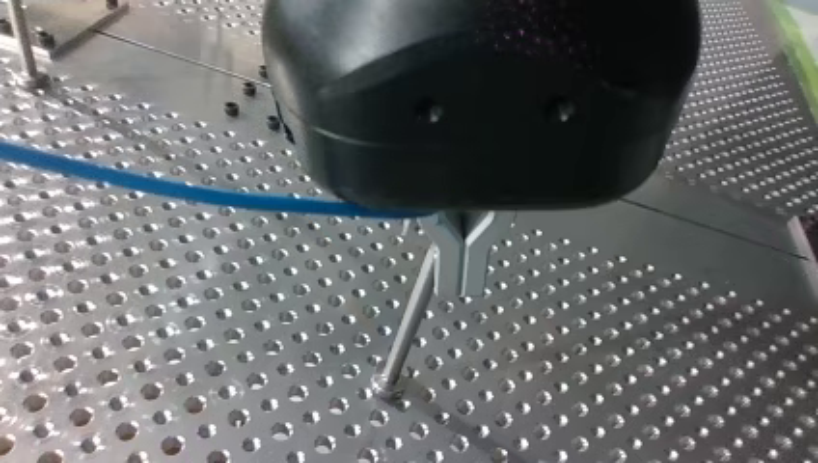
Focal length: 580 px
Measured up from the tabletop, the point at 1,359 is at 0.000 meters.
